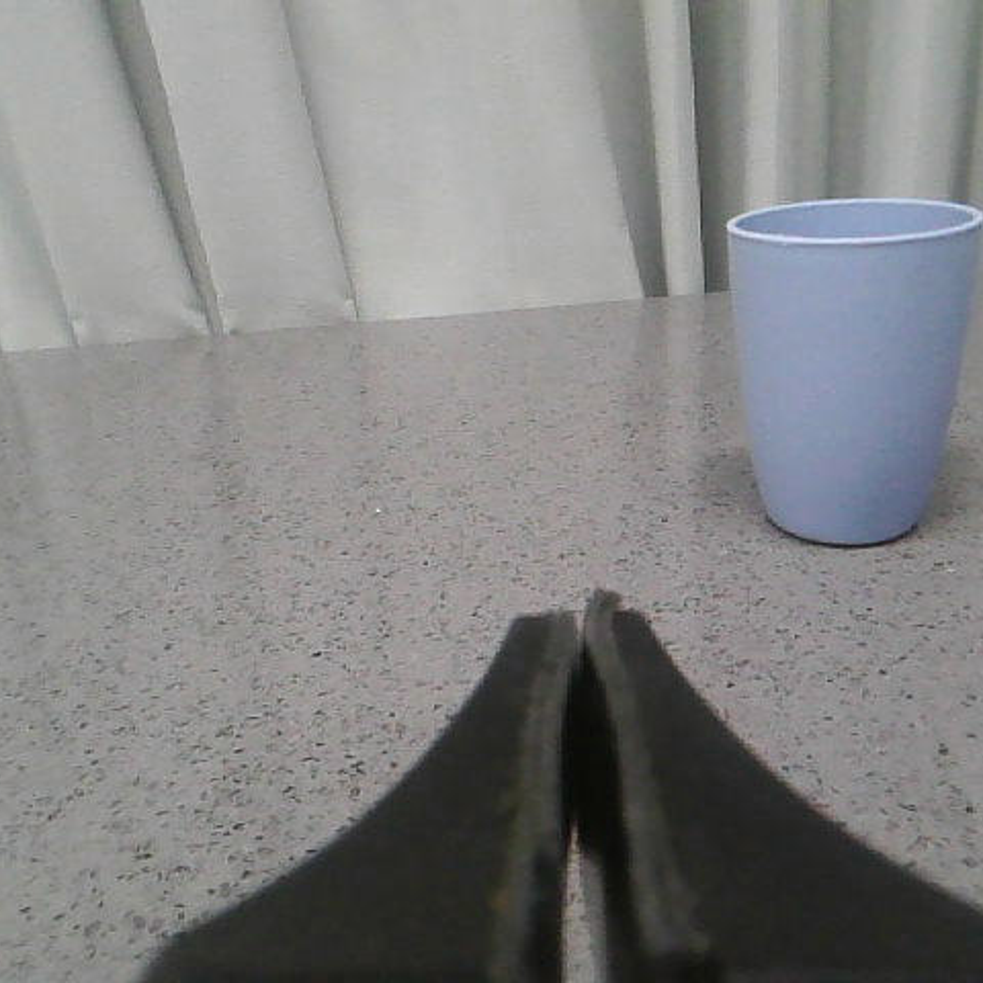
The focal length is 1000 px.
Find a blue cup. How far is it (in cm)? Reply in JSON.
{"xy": [855, 369], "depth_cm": 30.3}
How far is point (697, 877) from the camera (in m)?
0.066
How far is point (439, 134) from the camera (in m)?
0.643
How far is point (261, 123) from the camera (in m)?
0.624
